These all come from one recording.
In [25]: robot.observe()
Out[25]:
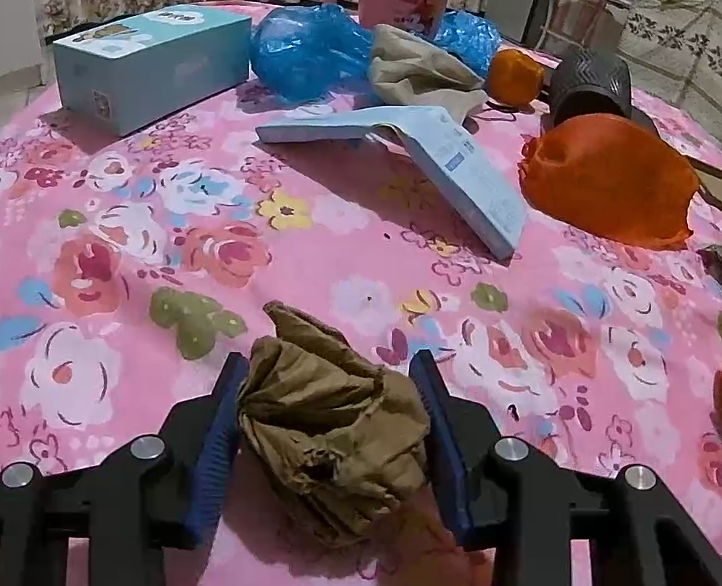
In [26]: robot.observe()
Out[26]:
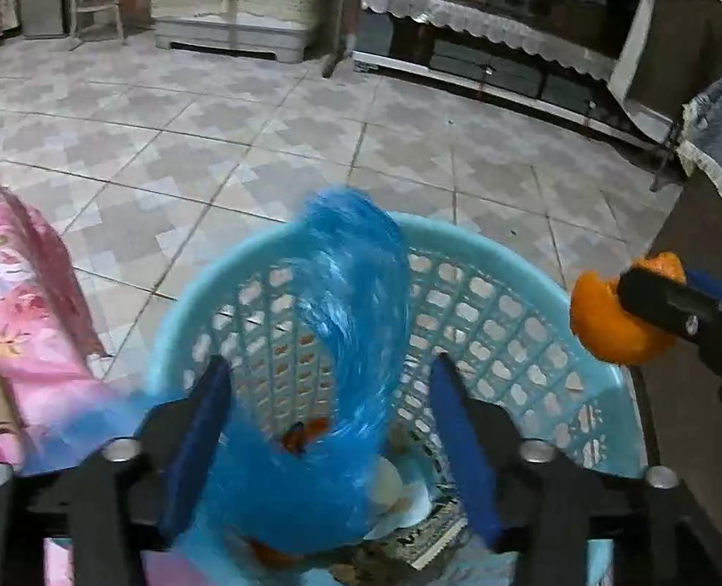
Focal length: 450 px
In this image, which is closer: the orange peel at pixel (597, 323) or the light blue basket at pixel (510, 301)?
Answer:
The nearer one is the orange peel.
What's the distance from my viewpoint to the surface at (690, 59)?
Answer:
Roughly 49.5 in.
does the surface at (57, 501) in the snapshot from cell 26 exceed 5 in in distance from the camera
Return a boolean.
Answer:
False
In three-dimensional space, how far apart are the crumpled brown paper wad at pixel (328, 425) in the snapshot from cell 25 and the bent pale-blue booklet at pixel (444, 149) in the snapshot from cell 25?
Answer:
About 5.6 in apart.
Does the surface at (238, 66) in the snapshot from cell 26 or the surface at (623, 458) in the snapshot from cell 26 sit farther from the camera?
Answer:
the surface at (238, 66) in the snapshot from cell 26
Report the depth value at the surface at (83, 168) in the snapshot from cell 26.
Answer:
Around 41.0 in.
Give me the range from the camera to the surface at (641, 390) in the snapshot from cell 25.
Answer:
It's about 5.8 in away.
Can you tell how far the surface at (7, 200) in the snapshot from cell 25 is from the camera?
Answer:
It's 6.0 in away.
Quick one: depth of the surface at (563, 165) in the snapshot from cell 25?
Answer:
The depth is 8.1 in.
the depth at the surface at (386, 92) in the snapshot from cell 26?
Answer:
66.2 in, roughly.
